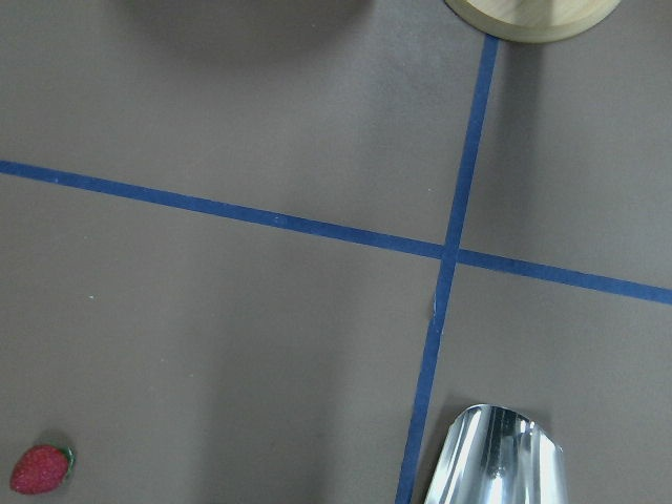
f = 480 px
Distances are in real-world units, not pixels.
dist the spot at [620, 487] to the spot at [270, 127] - 34.5 cm
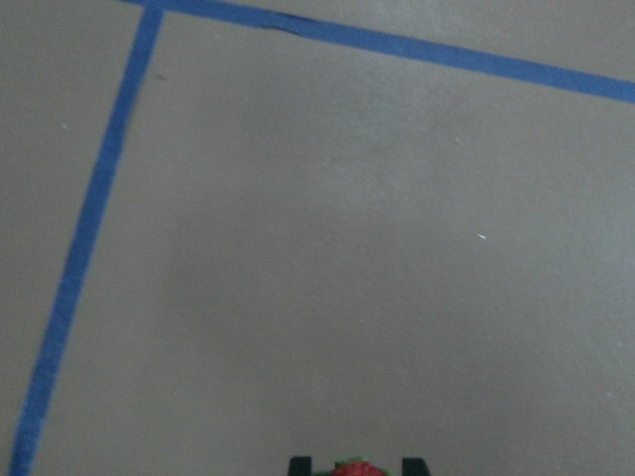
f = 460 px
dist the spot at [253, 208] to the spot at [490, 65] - 12.8 cm
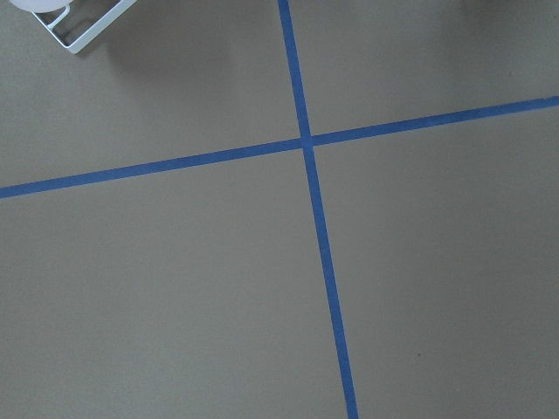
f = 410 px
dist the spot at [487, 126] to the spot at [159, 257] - 34.6 cm
